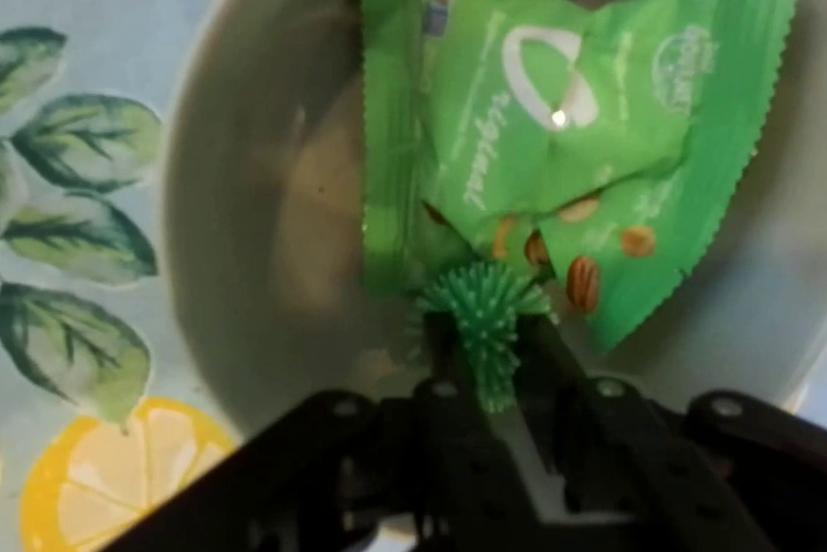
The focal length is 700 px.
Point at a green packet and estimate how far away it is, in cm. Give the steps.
Location: (563, 119)
Endpoints: (364, 135), (740, 176)
Apparent size = sqrt((740 - 364)^2 + (176 - 135)^2) = 378 px
Physical size ≈ 8.1 cm
Distance = focal length * physical size / apparent size = 700 * 8.1 / 378 = 15.0 cm
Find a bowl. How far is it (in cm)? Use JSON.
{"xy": [289, 334], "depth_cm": 17.4}
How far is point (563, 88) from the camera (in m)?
0.150
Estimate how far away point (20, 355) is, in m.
0.187
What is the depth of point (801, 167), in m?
0.149
